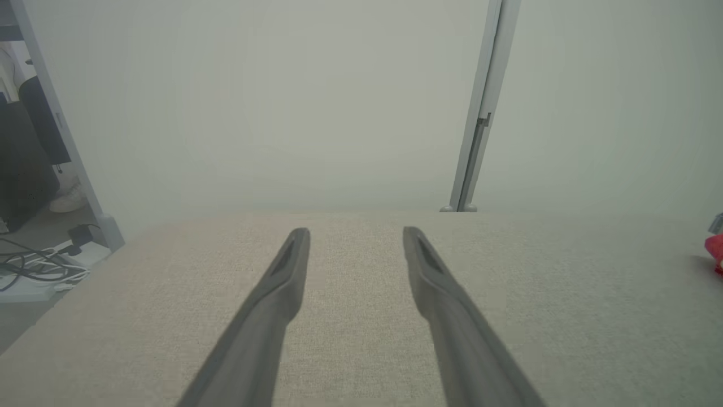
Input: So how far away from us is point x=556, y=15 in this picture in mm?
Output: Roughly 612 mm.
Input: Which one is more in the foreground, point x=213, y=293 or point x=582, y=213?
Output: That's point x=213, y=293.
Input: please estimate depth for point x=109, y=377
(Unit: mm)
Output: Maybe 220 mm.
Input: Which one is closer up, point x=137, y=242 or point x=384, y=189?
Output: Point x=137, y=242 is nearer the lens.
